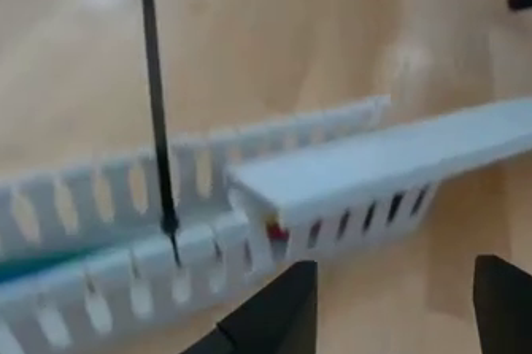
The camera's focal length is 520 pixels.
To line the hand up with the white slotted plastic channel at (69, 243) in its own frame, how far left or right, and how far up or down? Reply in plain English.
The sideways and vertical offset from the gripper's axis to the white slotted plastic channel at (69, 243) is 12.5 cm to the left and 3.6 cm down.
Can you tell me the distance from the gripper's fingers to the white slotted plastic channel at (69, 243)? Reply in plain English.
The distance separating the white slotted plastic channel at (69, 243) from the fingertips is 16.2 cm.
